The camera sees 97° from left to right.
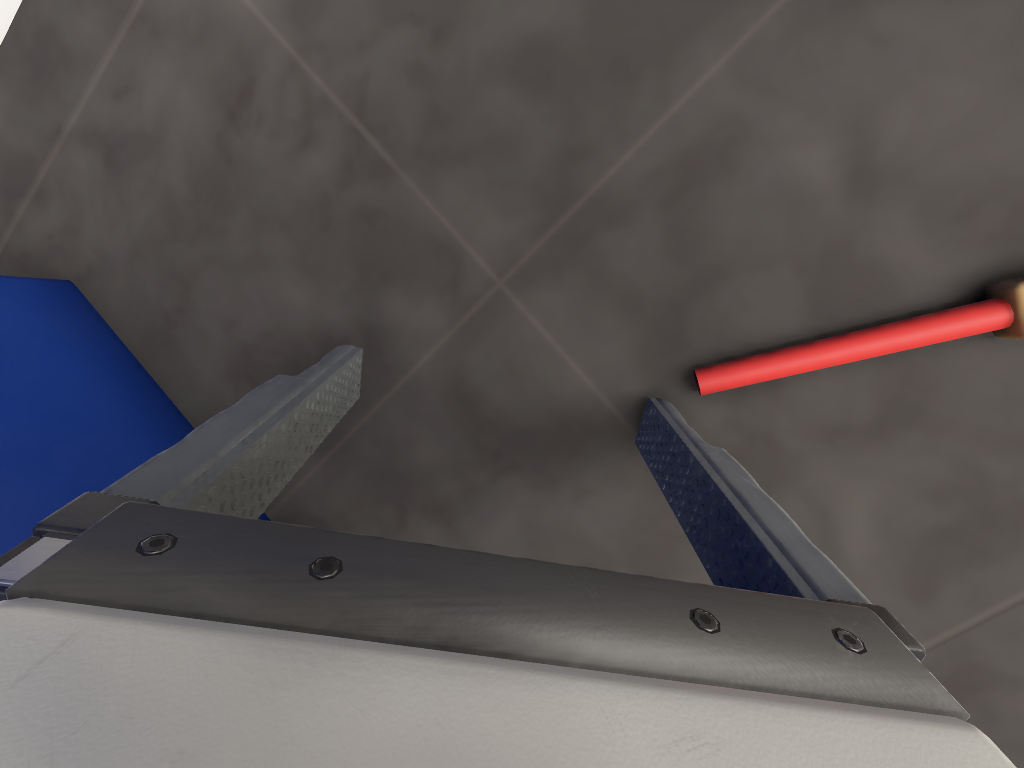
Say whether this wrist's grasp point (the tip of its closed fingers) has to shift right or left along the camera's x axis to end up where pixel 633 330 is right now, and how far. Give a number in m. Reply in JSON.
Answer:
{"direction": "right", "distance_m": 0.060}

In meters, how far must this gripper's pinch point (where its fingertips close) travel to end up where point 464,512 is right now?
0.077

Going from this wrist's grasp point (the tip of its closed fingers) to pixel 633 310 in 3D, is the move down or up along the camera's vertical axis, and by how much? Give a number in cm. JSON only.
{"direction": "up", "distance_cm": 4.0}

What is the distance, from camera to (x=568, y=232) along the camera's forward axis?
0.213m

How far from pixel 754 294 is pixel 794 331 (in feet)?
0.076

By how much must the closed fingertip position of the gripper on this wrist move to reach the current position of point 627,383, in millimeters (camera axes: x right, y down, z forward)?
(58, -6, 8)

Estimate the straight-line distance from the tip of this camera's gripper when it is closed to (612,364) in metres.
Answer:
0.054

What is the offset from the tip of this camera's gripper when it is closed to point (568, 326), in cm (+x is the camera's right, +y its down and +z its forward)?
(3.1, -3.4, 1.1)

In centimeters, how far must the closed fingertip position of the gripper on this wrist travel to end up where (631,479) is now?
7.5

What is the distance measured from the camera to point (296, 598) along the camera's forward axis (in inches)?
2.42

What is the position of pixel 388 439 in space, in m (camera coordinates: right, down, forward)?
(-0.068, 0.030, 0.250)

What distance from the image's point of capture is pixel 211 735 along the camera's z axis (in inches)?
1.75

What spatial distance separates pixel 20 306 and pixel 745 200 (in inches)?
14.78

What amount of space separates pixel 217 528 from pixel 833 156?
0.783 ft

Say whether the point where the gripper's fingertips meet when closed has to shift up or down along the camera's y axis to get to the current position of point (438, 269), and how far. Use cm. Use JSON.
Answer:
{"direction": "up", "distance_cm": 6.4}

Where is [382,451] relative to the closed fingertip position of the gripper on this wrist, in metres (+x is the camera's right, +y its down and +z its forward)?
(-0.068, 0.031, 0.044)

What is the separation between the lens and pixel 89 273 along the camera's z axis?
0.283m

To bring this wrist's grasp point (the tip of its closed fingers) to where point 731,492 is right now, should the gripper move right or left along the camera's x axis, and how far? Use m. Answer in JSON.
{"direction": "right", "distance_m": 0.069}

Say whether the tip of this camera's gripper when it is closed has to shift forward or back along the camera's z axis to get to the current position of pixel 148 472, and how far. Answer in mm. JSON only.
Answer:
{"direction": "back", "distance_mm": 112}

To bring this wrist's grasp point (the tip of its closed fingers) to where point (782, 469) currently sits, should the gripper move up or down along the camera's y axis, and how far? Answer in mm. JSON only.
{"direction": "down", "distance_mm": 33}
